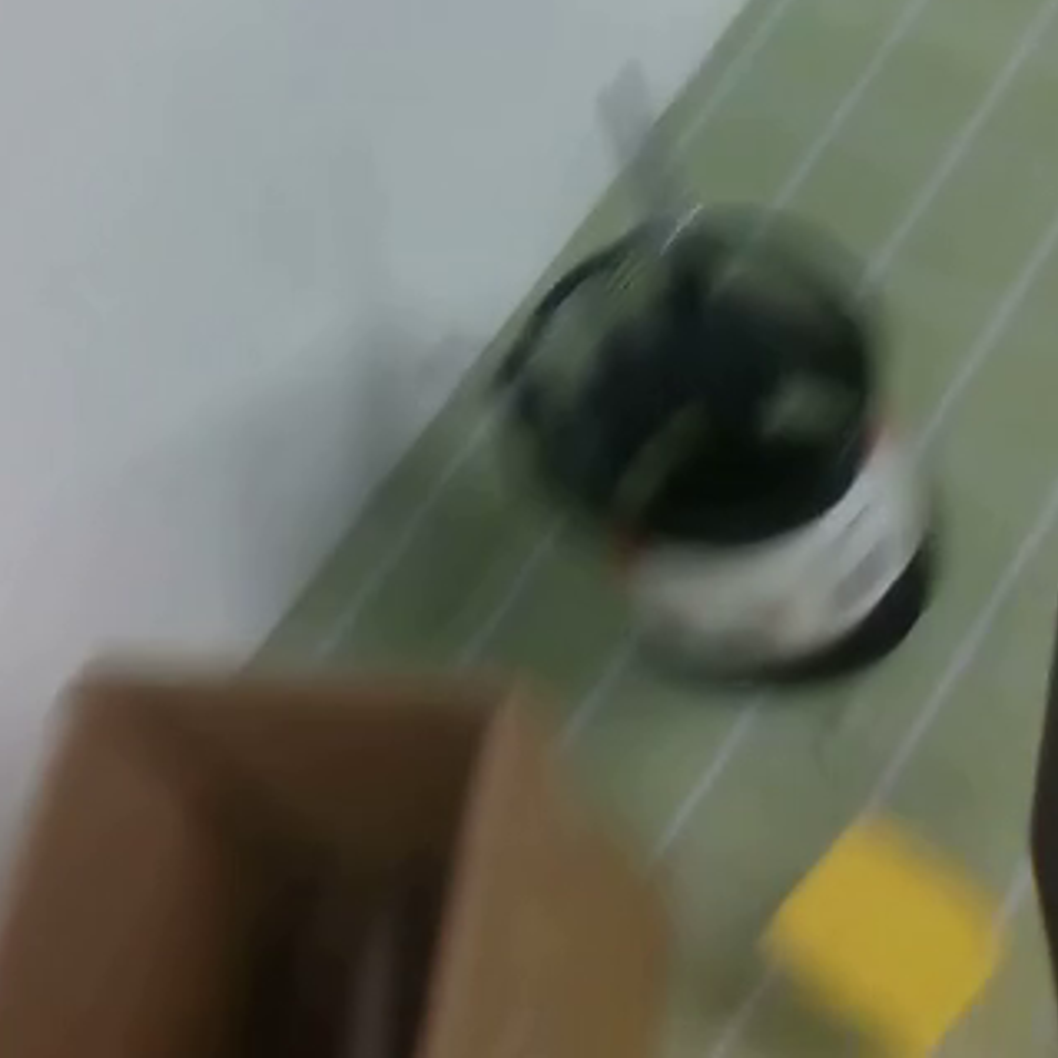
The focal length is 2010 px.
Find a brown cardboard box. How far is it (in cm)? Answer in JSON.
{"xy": [217, 834], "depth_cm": 48.8}
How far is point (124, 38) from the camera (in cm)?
45.8
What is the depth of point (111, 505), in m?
0.521
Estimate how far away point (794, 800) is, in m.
0.510
